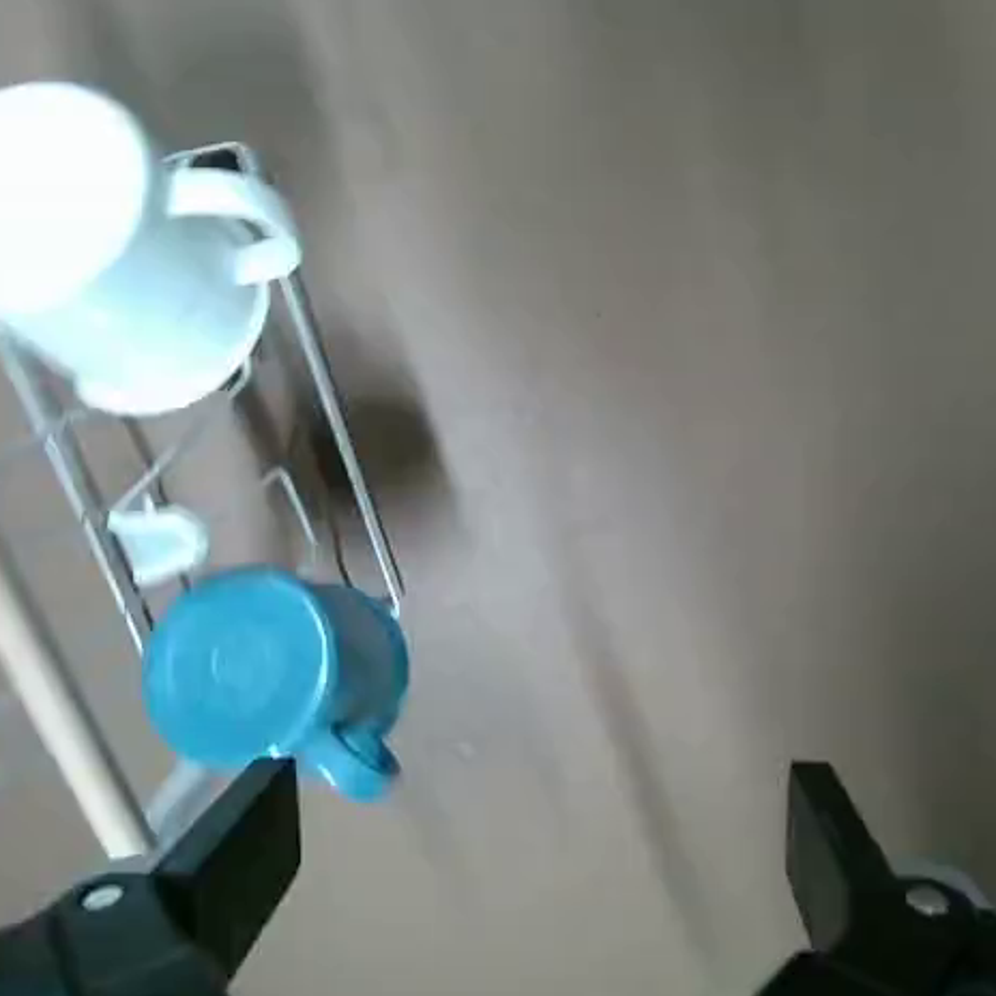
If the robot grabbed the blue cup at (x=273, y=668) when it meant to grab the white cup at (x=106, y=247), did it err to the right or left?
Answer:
right
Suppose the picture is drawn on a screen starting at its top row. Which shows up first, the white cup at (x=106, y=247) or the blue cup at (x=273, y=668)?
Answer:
the white cup
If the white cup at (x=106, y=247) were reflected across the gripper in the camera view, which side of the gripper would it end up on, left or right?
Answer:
right
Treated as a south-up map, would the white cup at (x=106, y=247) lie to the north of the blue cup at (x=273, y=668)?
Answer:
no
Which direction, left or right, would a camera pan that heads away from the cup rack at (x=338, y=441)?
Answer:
right
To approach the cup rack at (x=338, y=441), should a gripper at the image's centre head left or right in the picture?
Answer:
left
